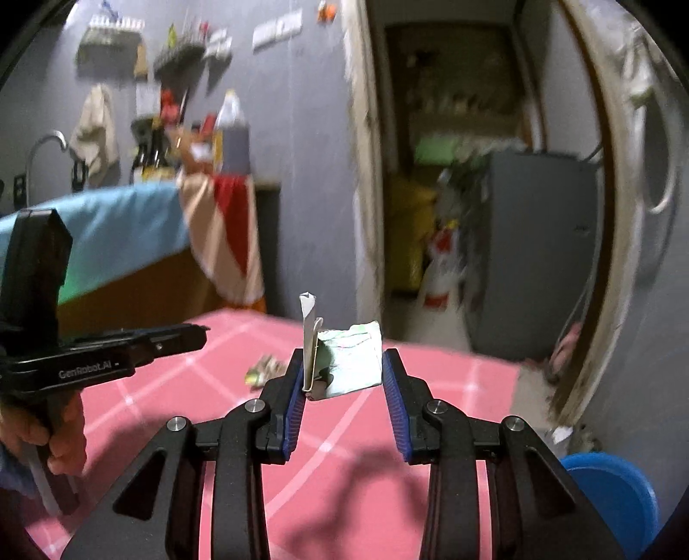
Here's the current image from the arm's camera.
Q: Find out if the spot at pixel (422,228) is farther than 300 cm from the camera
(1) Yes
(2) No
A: 2
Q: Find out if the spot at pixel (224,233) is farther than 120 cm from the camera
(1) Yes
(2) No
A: 2
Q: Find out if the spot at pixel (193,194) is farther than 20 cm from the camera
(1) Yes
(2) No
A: 1
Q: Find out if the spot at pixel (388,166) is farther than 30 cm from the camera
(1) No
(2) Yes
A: 2
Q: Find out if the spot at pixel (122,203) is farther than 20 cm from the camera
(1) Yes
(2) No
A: 1
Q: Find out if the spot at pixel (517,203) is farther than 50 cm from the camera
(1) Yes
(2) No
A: 1
